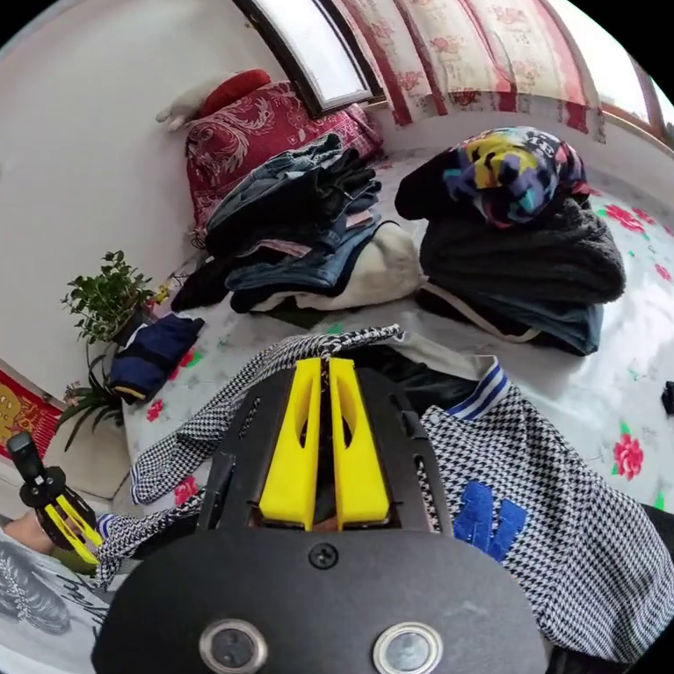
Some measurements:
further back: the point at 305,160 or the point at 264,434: the point at 305,160
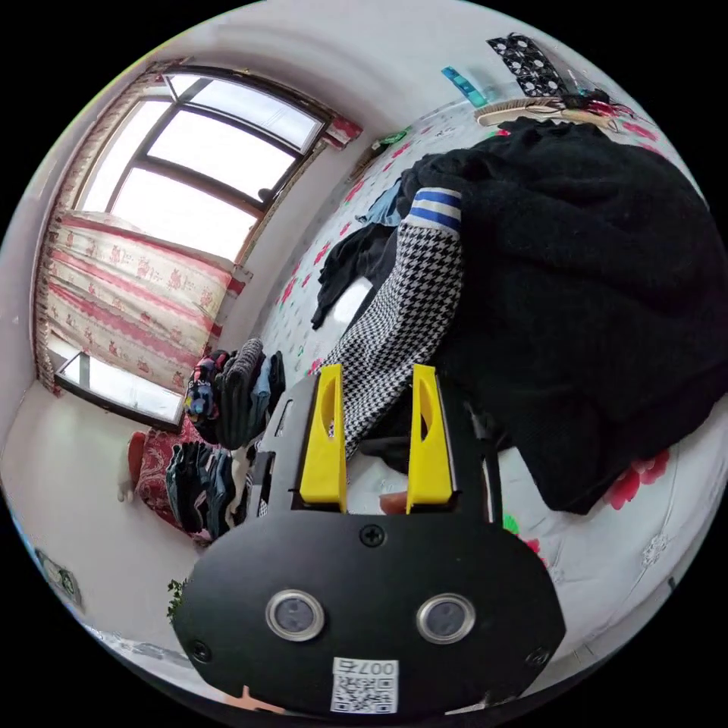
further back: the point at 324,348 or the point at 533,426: the point at 324,348
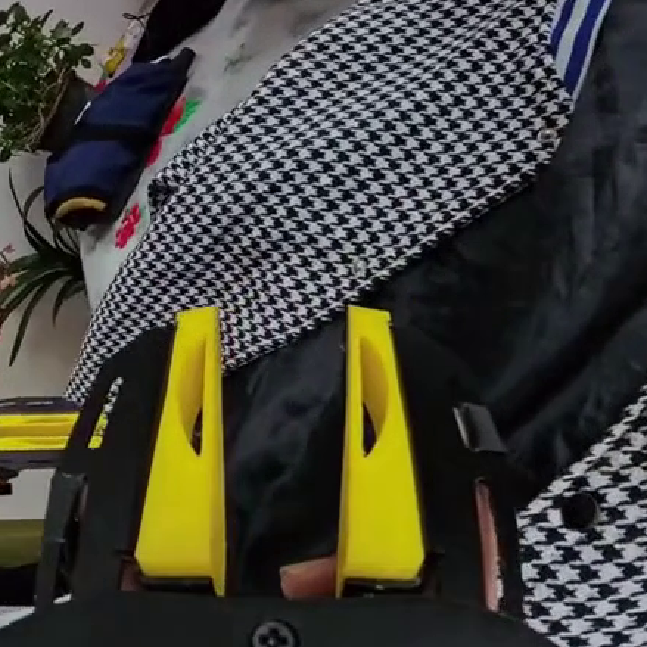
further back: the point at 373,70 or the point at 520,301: the point at 373,70
